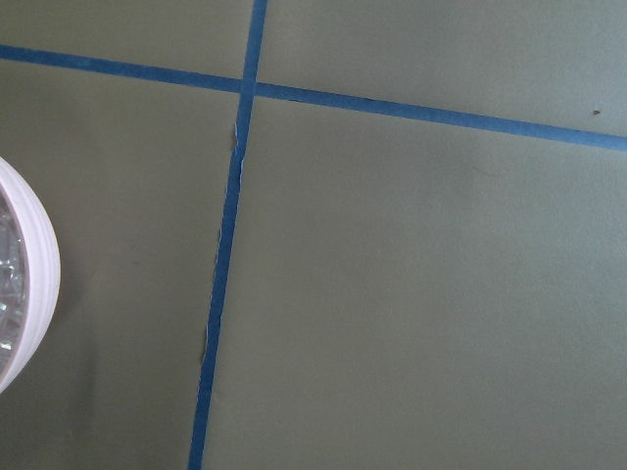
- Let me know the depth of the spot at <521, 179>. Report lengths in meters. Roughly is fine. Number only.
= 0.34
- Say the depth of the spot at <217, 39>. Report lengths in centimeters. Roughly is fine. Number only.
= 33
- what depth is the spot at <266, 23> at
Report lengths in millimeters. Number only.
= 331
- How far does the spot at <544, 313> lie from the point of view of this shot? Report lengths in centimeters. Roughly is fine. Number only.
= 34
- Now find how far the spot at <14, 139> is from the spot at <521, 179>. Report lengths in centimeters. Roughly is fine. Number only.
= 37
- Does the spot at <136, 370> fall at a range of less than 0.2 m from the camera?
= No.
